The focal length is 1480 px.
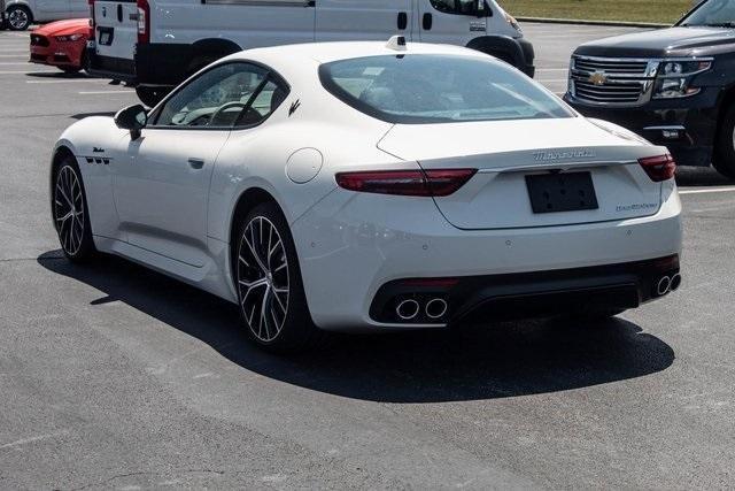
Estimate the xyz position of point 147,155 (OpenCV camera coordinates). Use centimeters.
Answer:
(-120, -49, 805)

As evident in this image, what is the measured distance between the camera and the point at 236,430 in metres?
5.72

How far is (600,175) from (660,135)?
20.9 feet

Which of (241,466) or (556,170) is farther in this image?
(556,170)

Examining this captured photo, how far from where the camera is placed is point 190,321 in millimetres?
7629

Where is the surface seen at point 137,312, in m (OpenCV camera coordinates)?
(-1.22, 0.35, 7.82)

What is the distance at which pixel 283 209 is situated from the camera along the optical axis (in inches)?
263

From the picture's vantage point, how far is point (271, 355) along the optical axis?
6.90 meters

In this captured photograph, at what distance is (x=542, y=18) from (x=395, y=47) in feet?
120

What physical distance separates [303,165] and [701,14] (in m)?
8.72

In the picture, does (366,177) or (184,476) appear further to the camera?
(366,177)

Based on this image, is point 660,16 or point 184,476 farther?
point 660,16

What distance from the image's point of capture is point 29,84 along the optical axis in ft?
73.9

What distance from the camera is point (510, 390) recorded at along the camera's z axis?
6.33 m

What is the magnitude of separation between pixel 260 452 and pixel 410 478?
24.6 inches

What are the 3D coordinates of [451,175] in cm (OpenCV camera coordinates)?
(36, -30, 624)

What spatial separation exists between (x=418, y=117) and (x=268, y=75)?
43.2 inches

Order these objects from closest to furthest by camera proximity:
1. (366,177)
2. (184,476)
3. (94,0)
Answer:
(184,476) → (366,177) → (94,0)

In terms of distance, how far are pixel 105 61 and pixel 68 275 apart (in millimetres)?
9809

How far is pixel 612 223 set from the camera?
6555mm

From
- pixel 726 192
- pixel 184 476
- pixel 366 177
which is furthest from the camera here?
pixel 726 192

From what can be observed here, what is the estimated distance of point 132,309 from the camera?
7879mm

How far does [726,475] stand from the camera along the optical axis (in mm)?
5227
